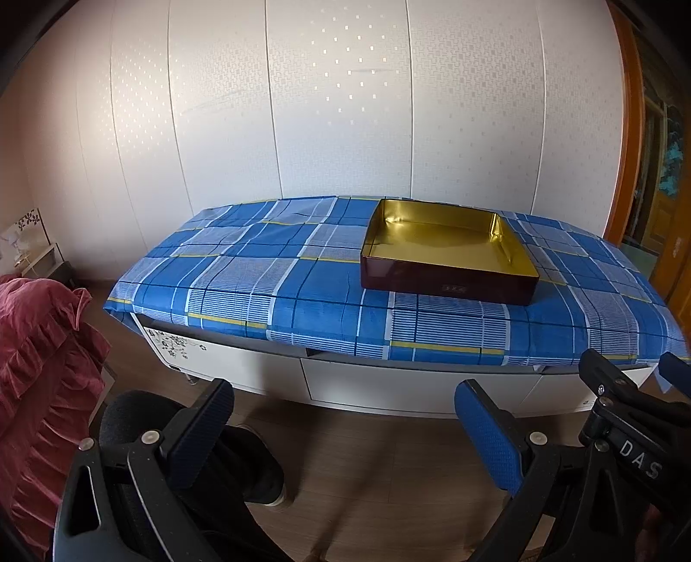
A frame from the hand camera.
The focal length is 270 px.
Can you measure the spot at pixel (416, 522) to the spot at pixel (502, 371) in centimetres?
It comes to 36 cm.

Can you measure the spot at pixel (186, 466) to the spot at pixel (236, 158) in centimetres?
It comes to 85 cm.

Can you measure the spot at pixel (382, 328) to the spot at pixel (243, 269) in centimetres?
It comes to 27 cm.

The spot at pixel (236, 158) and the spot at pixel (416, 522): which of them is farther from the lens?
I'd go with the spot at pixel (236, 158).

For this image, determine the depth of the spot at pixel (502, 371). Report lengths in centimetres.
39 cm or so.

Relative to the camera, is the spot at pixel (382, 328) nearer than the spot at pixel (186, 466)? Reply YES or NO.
NO

